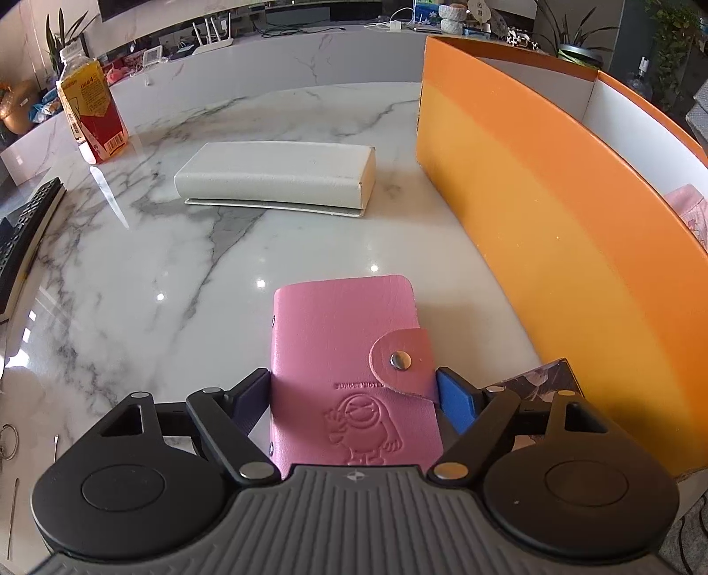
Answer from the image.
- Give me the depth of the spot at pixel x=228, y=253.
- roughly 21.1 cm
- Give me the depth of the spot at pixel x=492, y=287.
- roughly 19.3 cm
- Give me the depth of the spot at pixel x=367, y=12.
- roughly 122.7 cm
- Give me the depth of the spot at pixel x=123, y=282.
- roughly 19.8 cm
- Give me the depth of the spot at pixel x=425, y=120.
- roughly 22.8 cm
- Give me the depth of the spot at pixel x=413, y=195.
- roughly 24.2 cm
